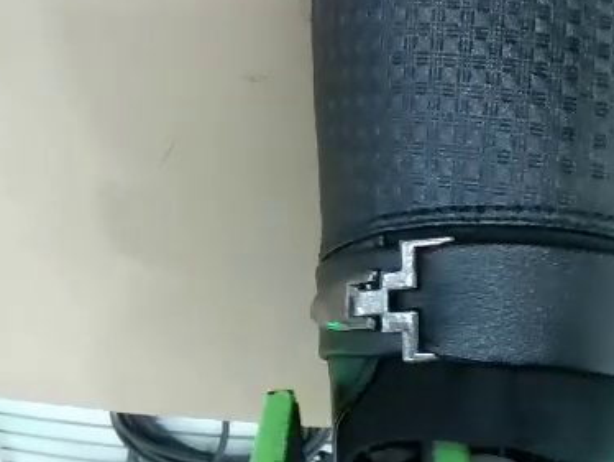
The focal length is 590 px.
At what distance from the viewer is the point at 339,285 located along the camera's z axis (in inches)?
4.62

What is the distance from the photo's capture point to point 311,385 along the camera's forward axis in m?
0.237

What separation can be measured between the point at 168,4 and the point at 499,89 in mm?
97

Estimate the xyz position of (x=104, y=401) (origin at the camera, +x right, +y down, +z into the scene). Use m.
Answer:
(-0.093, 0.075, 0.251)

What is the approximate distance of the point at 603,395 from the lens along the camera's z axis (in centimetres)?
8.8

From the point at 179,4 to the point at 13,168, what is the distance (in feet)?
0.266

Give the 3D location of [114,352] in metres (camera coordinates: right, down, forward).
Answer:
(-0.080, 0.048, 0.232)

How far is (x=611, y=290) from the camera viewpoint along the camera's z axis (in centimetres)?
9.0

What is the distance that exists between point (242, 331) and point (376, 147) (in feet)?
0.411

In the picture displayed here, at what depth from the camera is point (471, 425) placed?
0.308 ft

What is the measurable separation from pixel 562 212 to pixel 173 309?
157mm

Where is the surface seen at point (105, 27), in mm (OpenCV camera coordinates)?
(-58, -59, 158)

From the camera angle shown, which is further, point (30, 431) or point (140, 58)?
point (30, 431)

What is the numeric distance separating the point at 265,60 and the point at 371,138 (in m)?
0.061

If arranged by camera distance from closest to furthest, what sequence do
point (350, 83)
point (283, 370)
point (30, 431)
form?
point (350, 83)
point (283, 370)
point (30, 431)

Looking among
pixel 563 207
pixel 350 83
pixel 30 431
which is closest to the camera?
pixel 563 207

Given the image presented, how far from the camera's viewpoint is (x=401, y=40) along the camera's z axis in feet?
0.364

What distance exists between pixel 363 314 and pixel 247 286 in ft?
0.343

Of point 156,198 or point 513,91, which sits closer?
point 513,91

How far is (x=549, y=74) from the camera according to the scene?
97 mm

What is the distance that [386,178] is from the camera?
112 mm

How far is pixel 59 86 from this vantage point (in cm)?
16.8

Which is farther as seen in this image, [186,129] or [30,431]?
[30,431]
